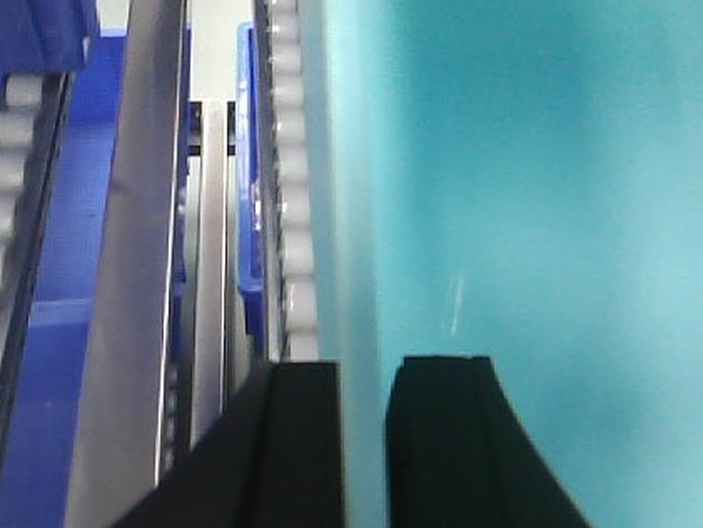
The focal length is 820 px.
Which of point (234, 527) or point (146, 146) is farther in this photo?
point (146, 146)

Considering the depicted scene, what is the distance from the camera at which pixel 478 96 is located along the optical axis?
0.208 m

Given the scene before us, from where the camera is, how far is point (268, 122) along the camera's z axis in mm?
509

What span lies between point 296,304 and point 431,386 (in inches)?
12.89

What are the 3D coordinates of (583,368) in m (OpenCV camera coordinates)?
(0.057, 0.026, 0.208)

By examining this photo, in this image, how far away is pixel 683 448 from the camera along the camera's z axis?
20.6 cm

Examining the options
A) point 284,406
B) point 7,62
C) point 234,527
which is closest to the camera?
point 234,527

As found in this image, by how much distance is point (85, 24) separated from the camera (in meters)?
0.488

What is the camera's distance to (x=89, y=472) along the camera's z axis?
38.5cm

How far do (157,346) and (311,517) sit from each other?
0.342m

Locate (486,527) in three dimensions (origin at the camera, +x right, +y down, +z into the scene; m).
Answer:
(0.013, 0.025, 0.084)

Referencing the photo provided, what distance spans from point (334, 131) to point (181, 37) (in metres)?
0.473

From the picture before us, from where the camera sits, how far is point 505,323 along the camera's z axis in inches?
8.27

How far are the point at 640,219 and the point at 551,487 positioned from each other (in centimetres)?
12.8

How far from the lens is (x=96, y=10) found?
1.626 feet

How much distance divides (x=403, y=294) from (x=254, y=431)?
12.0 centimetres

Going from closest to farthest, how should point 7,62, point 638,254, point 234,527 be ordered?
point 234,527
point 638,254
point 7,62

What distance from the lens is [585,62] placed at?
0.203m

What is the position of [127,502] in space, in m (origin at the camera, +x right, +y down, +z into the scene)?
(-0.098, 0.104, 0.379)

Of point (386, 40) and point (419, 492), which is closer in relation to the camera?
point (419, 492)

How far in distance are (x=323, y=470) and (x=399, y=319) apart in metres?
0.122

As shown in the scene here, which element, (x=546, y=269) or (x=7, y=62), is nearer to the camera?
(x=546, y=269)

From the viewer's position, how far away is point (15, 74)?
0.515m
